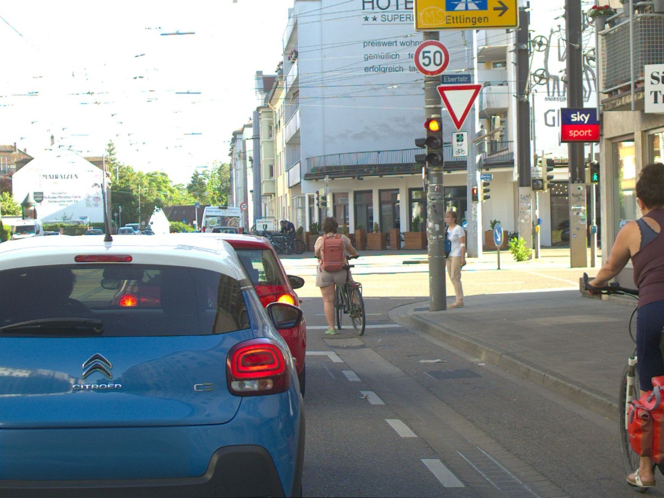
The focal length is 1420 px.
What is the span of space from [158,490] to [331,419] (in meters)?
5.95

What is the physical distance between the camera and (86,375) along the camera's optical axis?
18.3 ft

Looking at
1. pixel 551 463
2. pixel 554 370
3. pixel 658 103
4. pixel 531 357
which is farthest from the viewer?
pixel 658 103

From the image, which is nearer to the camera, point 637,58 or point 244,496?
point 244,496

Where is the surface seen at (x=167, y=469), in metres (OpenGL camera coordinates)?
(-0.63, -0.84, -5.46)

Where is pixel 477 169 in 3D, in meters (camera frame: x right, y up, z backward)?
(6.63, 3.60, -64.91)

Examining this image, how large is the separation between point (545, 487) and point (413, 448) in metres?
1.59

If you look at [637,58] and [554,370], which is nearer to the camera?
[554,370]

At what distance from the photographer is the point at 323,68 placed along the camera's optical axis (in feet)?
243

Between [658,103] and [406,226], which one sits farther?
[406,226]

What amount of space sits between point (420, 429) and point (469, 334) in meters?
7.35

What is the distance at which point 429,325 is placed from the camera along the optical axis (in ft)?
69.3

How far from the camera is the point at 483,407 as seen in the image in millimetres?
11946

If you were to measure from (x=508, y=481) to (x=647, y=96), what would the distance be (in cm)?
1156

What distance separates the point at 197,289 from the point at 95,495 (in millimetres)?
908

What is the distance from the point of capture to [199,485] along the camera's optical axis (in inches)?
217

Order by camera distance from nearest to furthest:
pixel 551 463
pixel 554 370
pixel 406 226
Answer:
pixel 551 463, pixel 554 370, pixel 406 226

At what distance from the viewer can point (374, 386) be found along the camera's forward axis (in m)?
13.8

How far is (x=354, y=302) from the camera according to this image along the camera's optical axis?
21330 mm

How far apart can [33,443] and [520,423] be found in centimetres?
622

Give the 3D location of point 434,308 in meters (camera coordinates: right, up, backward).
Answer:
(1.82, -1.04, -25.17)

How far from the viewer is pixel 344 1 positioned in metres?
73.8

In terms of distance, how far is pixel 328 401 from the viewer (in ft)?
40.9
